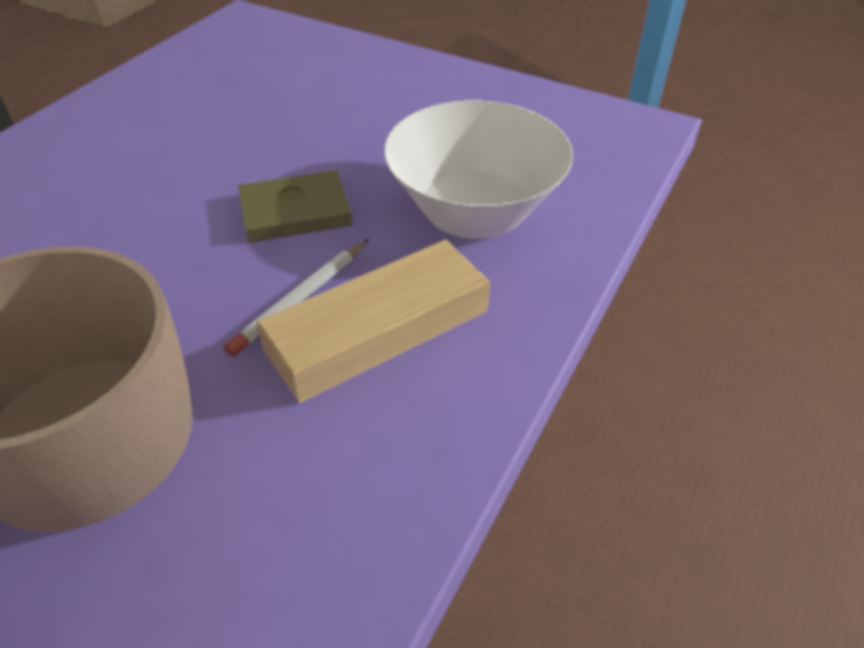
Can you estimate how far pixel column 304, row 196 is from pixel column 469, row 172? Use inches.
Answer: 5 inches
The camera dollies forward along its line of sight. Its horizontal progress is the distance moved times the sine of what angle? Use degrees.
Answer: 43°
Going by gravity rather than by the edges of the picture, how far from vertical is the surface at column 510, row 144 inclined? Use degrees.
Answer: 29°
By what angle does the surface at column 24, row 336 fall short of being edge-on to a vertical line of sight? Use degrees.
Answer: 6°
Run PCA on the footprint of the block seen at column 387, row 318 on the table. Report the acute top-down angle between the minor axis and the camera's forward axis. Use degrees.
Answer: 34°
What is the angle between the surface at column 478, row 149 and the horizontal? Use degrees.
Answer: 61°
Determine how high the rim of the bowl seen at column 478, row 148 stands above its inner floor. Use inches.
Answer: 2 inches
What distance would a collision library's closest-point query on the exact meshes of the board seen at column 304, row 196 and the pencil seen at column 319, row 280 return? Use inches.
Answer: 1 inch
